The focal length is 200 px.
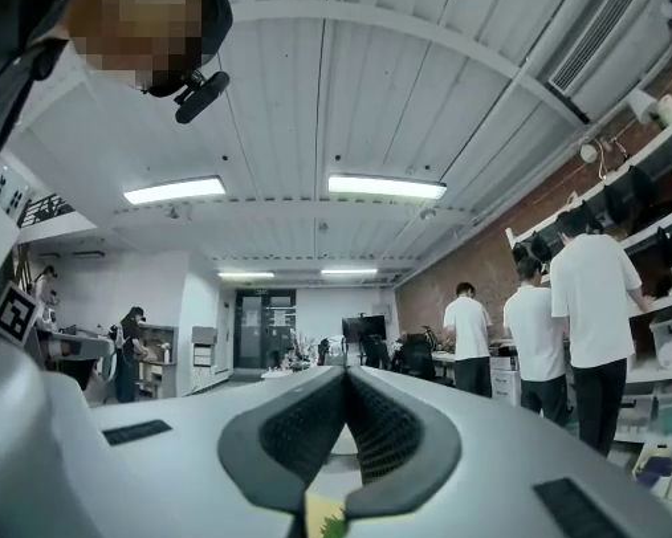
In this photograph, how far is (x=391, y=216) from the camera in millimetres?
2727

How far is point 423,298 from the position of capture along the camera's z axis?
442.1 centimetres

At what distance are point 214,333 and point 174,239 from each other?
1.939 metres

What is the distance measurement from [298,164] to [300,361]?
303.1cm

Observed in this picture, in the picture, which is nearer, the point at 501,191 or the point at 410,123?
the point at 410,123

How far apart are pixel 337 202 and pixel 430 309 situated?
312.1cm

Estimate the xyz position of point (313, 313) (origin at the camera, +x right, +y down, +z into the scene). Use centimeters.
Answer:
(-62.6, 122.3, 543.8)

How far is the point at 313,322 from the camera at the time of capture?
5.361 m

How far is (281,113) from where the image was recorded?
1.444 meters

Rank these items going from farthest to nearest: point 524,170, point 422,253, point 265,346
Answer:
point 265,346
point 422,253
point 524,170

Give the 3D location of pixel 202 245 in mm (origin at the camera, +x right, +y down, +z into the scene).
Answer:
(-2697, -464, 3644)

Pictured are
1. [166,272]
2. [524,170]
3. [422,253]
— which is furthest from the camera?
[422,253]

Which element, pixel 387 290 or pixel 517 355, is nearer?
pixel 517 355

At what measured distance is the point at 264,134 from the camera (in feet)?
5.343

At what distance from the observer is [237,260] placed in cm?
444.0

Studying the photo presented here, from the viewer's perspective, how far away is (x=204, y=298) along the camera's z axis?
407.3 cm

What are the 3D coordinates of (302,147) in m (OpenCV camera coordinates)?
(-0.341, -1.207, 1.814)

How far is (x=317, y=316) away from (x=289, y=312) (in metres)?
0.785

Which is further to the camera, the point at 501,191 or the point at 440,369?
the point at 440,369

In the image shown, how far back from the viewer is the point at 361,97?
133.3 cm

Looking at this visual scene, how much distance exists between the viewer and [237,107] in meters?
1.342

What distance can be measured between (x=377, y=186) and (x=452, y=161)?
103.9 cm

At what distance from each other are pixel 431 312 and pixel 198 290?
5.047 metres
